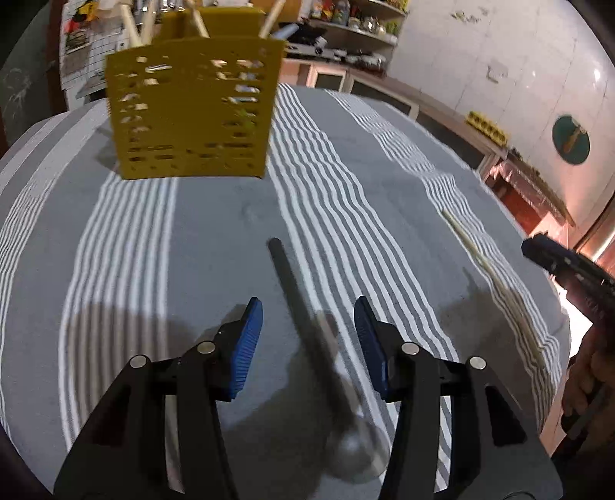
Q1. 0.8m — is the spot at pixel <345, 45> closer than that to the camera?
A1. no

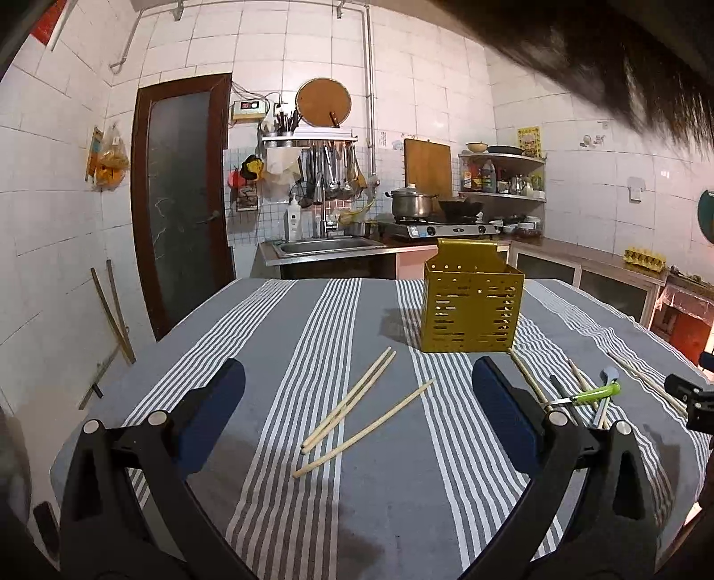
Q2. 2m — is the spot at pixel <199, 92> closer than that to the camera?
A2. yes

